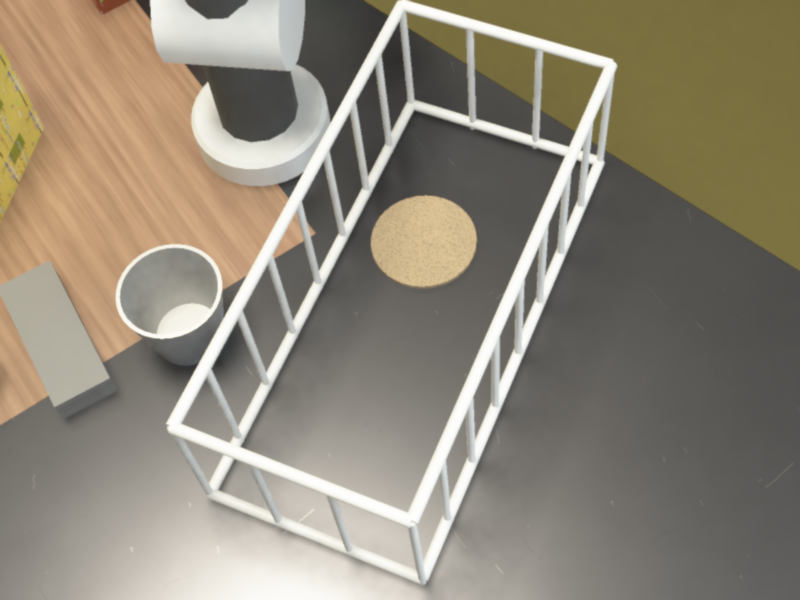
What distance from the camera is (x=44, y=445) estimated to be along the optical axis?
1.027 meters

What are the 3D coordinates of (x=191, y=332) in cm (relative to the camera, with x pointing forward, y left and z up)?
(98.4, 16.2, -2.5)

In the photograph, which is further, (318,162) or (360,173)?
(360,173)

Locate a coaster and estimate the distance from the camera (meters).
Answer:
(423,242), 1.088 meters

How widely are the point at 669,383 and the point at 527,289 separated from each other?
14.1 centimetres

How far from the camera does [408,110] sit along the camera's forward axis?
1.148m

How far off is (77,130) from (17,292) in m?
0.187

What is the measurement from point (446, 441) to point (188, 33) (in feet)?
1.247

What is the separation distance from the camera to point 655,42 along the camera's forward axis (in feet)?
6.882

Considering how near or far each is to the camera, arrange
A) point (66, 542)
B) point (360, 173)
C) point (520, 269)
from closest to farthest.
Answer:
point (520, 269) < point (66, 542) < point (360, 173)

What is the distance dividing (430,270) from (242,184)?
19.1 cm

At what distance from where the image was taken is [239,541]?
3.206ft

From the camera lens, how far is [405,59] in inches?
43.18

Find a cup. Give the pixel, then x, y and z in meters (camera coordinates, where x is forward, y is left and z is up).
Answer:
(173, 301), at (1.068, 0.191, -0.001)

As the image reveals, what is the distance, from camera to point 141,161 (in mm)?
1154

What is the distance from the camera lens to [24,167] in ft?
3.792

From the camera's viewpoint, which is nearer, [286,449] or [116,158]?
[286,449]

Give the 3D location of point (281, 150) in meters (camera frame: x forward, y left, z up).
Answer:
(1.106, 0.103, 0.130)

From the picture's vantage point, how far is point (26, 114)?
1141mm
